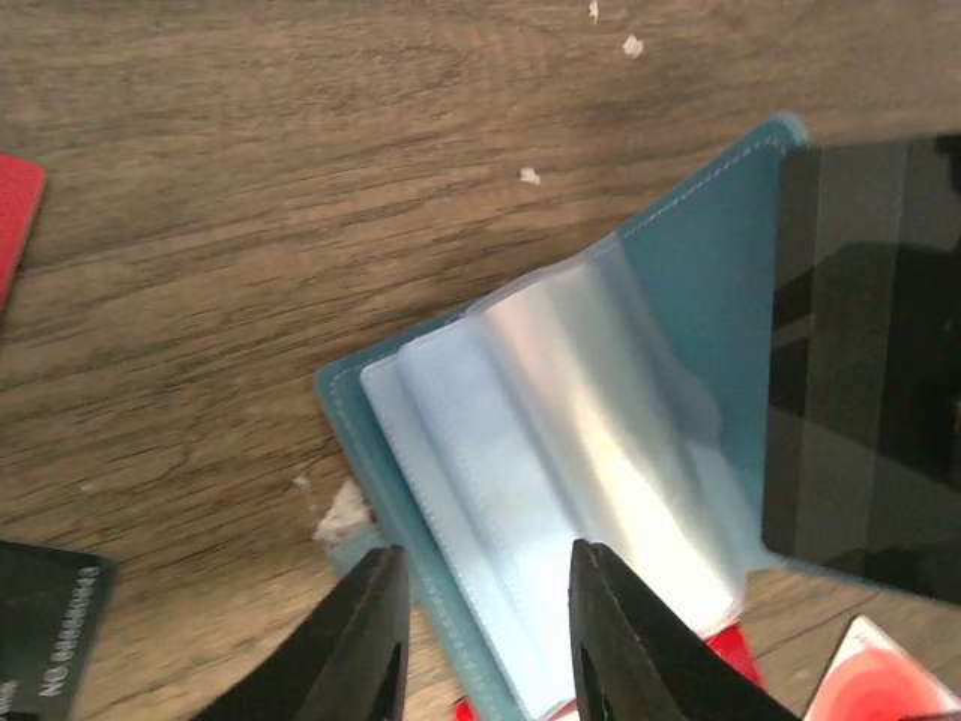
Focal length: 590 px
What sign is the dark card at (54,592)'s horizontal offset from centre if rightward counts as positive, positive or negative?
[A] negative
[B] positive
=> A
Does the dark card at (54,592) fall inside the right half of the frame?
[A] no
[B] yes
=> A
